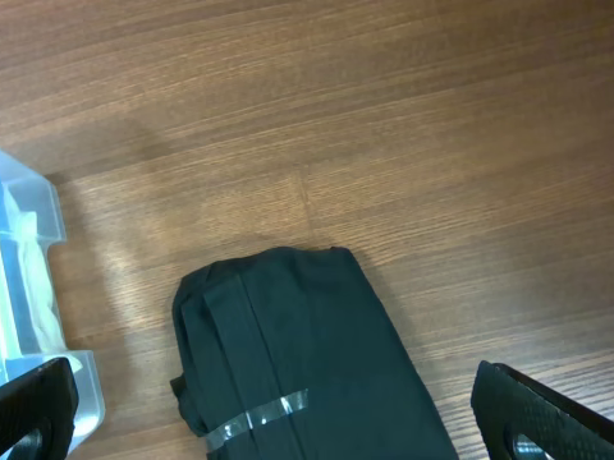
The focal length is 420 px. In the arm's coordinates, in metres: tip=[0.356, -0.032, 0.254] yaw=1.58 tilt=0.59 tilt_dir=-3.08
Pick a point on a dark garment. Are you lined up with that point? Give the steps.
Dark garment: pixel (283, 326)
Spot straight below the gripper: (295, 321)
Offset right in the picture ≈ -0.010 m
Offset up in the picture ≈ -0.004 m
Picture right, in the arm's axes = (cos(yaw), sin(yaw)) = (cos(1.58), sin(1.58)) = (-0.009, 1.000)
Picture up, in the arm's axes = (-sin(yaw), cos(yaw)) = (-1.000, -0.009)
Move = offset right * picture right + offset up * picture up = -0.010 * (-0.009, 1.000) + (-0.004) * (-1.000, -0.009) = (0.004, -0.010) m
New position = tip + move = (0.356, -0.032) + (0.004, -0.010) = (0.360, -0.042) m
Length of the move = sqrt(0.004^2 + (-0.010)^2) = 0.011 m
Lined up (within 0.02 m)? 0.011 < 0.02, so yes
